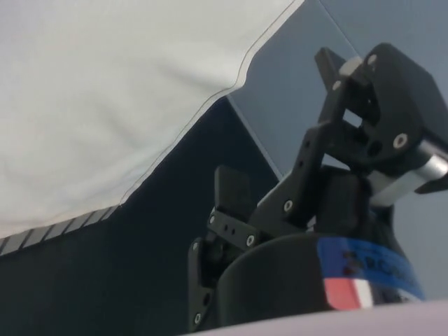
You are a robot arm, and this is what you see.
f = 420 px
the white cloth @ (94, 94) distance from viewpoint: 43.6 centimeters
